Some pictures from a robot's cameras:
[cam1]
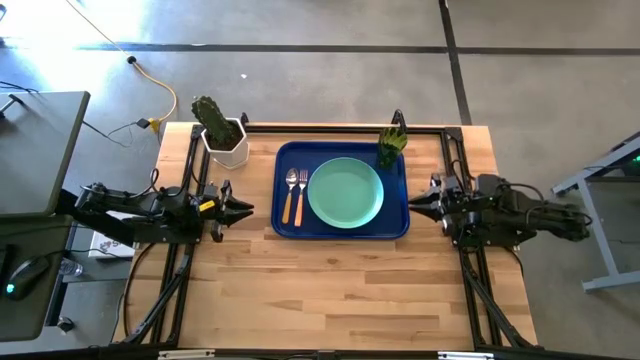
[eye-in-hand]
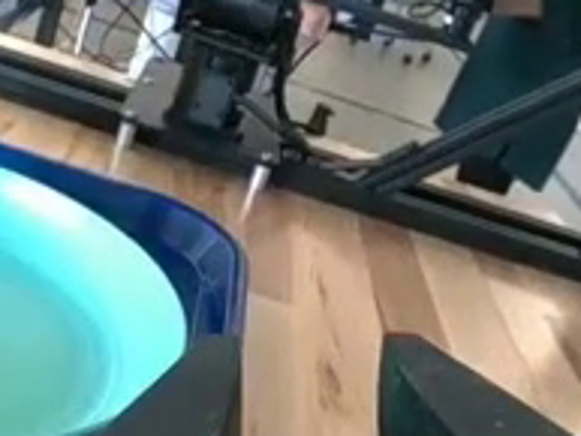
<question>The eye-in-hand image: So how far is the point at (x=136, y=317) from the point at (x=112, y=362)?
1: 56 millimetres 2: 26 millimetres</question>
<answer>2</answer>
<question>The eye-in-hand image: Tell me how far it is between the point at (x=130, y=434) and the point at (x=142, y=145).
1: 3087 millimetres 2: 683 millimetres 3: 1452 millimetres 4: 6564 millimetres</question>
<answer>2</answer>
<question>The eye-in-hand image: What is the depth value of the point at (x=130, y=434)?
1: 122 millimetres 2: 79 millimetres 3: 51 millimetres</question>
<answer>2</answer>
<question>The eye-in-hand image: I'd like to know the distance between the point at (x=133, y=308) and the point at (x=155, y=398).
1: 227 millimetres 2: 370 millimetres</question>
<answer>2</answer>
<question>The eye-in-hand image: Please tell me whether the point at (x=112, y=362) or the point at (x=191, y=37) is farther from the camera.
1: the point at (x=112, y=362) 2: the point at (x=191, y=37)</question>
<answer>2</answer>
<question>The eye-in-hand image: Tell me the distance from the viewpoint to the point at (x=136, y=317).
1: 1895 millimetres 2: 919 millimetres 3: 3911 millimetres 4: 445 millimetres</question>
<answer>4</answer>
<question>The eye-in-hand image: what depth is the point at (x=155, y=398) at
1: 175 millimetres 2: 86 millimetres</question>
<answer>2</answer>
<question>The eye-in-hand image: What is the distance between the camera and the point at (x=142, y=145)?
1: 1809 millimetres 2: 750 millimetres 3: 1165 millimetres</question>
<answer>2</answer>
